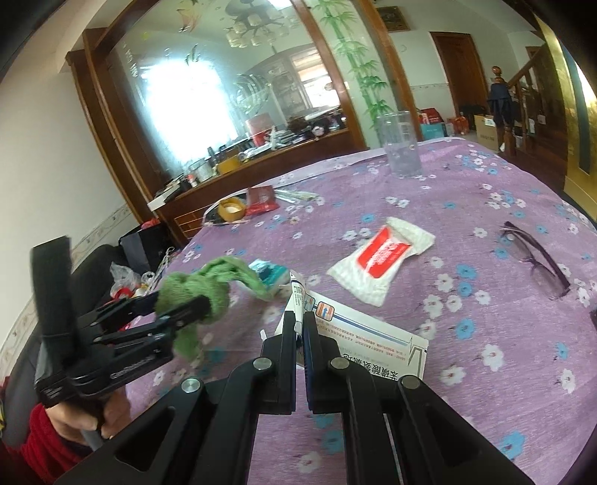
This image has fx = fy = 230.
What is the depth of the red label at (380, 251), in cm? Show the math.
True size ≈ 3.7 cm
Edges: (370, 241), (393, 263)
Size in the image = √((393 - 370)² + (263 - 241)²) = 32 px
Distance = focal length · true size / size in the image = 230 · 3.7 / 32 = 26.6 cm
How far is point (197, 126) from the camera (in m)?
1.04
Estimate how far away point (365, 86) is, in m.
0.77
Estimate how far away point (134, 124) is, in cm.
105.4
